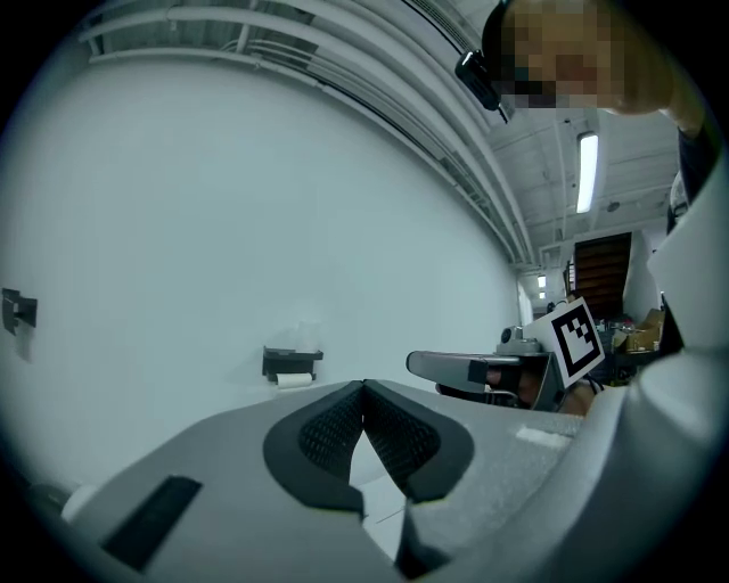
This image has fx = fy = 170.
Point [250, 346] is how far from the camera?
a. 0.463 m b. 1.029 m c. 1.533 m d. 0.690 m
a. 0.463 m
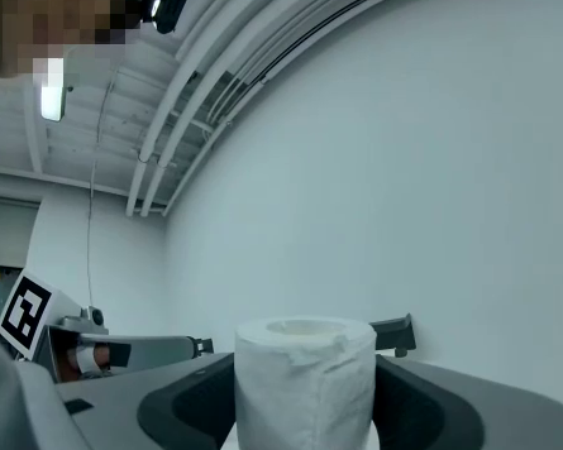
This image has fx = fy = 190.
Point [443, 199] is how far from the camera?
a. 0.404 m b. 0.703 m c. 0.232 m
a. 0.404 m
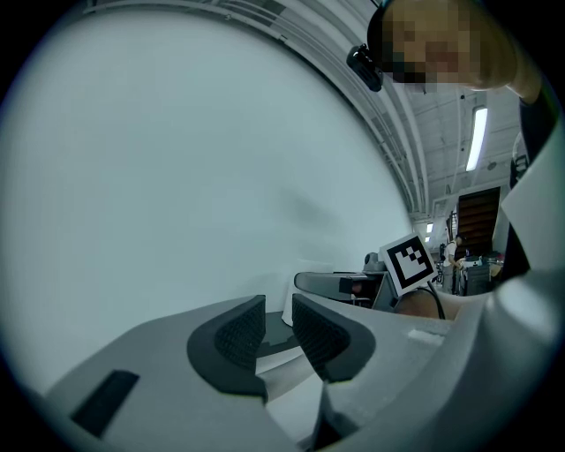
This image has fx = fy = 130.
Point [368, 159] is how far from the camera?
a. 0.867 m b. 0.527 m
a. 0.867 m
